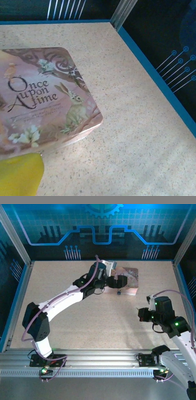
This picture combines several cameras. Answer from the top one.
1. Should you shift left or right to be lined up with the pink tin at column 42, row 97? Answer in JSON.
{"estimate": "left"}
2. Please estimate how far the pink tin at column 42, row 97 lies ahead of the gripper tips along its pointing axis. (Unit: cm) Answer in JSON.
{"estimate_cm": 16.7}
